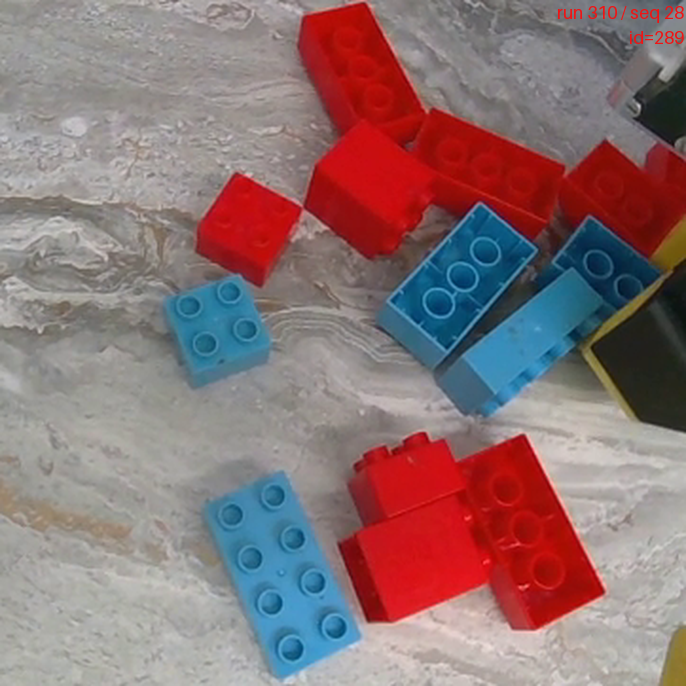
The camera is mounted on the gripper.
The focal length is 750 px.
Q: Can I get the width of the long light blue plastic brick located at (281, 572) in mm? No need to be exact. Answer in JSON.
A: {"result_mm": 32}
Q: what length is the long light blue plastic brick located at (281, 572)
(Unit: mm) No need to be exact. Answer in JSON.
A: {"result_mm": 62}
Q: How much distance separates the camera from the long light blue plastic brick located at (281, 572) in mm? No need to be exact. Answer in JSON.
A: {"result_mm": 252}
